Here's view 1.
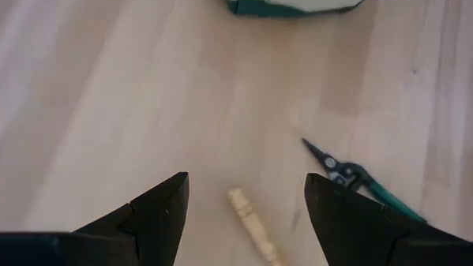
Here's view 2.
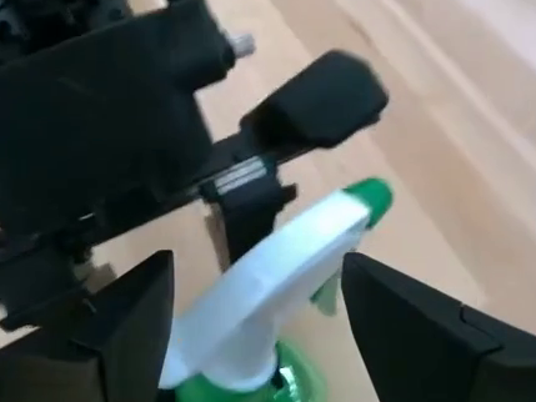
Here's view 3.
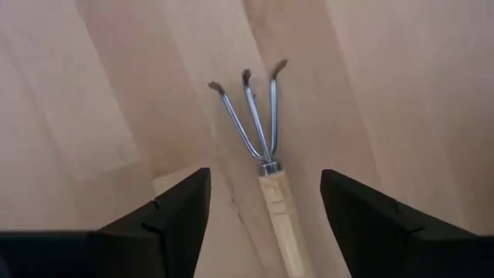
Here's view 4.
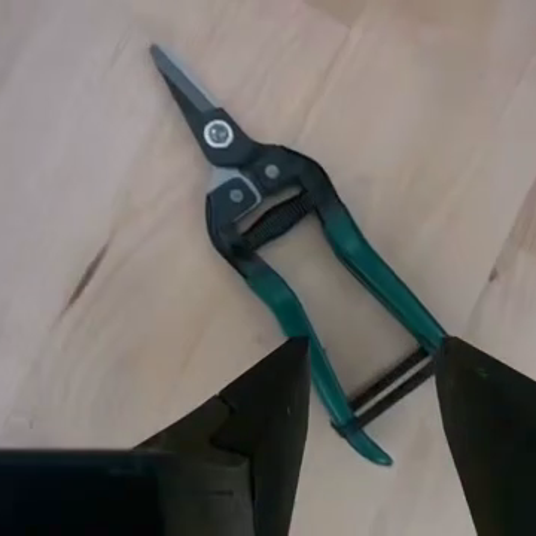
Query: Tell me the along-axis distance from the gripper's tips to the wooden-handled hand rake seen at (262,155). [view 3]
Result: 2 in
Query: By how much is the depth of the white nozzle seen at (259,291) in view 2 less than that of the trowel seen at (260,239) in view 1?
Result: 6 in
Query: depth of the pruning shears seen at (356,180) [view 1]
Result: 11 in
